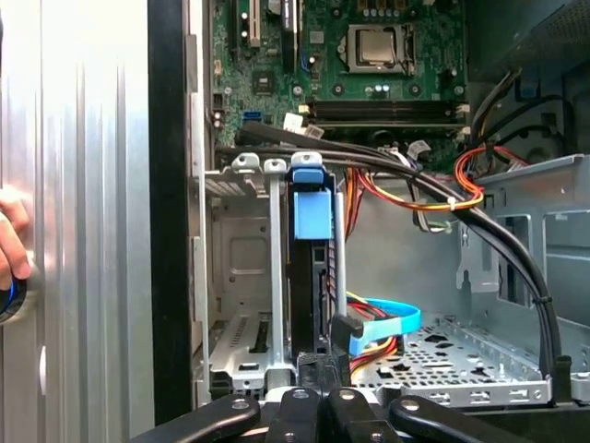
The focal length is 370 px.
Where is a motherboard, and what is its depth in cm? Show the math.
Pixel: (371, 69)
Opposite edges: (213, 81), (466, 81)
Span in pixels = 466 - 213 = 253 px
True span: about 24.4 cm
Depth = focal length * true span / span in pixels = 370 * 24.4 / 253 = 35.7 cm
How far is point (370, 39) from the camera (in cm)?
34.3
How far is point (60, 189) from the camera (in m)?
0.35
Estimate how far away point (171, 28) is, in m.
0.18
